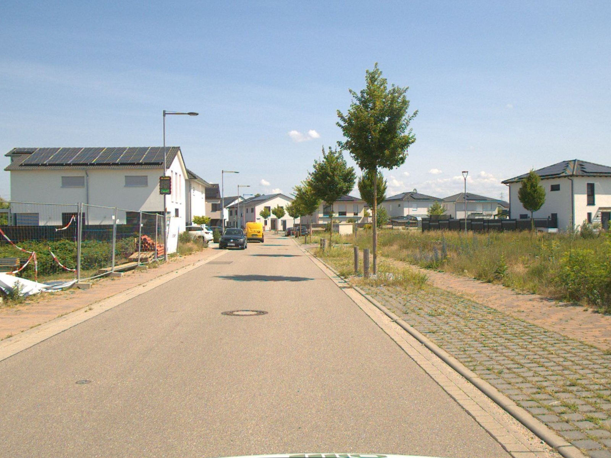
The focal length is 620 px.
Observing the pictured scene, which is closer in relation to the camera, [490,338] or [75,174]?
[490,338]

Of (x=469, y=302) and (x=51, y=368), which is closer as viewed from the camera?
(x=51, y=368)

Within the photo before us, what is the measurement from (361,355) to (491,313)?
151 inches

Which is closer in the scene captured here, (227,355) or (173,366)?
(173,366)

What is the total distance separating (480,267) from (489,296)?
4.46 meters

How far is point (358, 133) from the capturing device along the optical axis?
18192mm

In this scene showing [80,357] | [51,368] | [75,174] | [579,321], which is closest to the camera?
[51,368]

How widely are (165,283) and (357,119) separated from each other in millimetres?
7101

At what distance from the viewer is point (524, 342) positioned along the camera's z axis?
794 cm

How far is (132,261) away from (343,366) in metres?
19.2

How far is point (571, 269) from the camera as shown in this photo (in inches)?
476

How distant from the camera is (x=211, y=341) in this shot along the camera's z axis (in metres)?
8.34

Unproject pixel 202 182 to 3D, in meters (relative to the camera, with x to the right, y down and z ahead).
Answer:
(-10.41, -4.49, 62.08)

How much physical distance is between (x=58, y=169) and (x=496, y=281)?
120ft

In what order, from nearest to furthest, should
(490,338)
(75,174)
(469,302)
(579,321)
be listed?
(490,338), (579,321), (469,302), (75,174)

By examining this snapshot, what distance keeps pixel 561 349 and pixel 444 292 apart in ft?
20.4

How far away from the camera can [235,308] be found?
465 inches

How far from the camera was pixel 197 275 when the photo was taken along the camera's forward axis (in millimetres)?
19621

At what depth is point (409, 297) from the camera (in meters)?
13.2

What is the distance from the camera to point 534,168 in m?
52.5

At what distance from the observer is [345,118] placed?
61.7 ft

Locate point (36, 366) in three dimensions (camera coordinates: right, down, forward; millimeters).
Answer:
(-2955, 1439, 6773)

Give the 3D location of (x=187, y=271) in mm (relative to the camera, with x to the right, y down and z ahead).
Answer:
(-4090, 1402, 21373)
